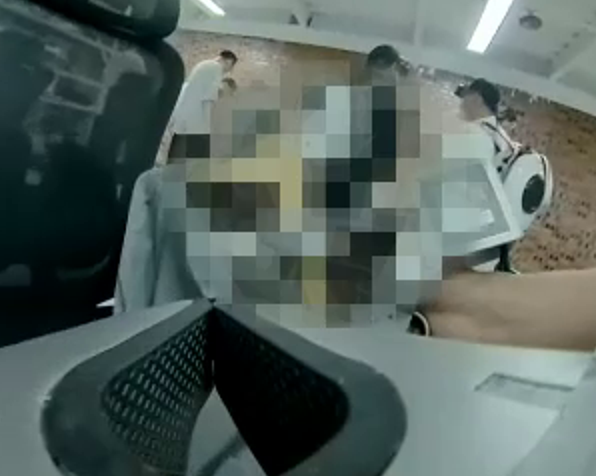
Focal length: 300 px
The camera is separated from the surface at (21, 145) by 29.8 centimetres.
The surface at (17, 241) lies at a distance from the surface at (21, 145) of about 15.5 centimetres.
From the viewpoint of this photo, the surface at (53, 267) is 41.7 centimetres away.
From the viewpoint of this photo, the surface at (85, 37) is 32.1 centimetres away.
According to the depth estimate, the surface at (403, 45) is 319.2 centimetres from the camera.
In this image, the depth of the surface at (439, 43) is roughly 323.7 centimetres.
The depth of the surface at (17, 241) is 34.4 centimetres.
